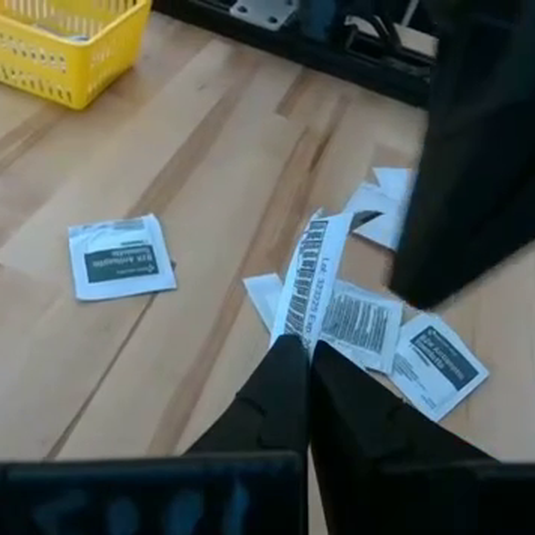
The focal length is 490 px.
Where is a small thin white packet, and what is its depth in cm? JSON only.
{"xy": [439, 373], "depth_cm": 26.3}
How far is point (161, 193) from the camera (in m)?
0.309
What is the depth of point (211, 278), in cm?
27.4
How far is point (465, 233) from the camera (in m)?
0.093
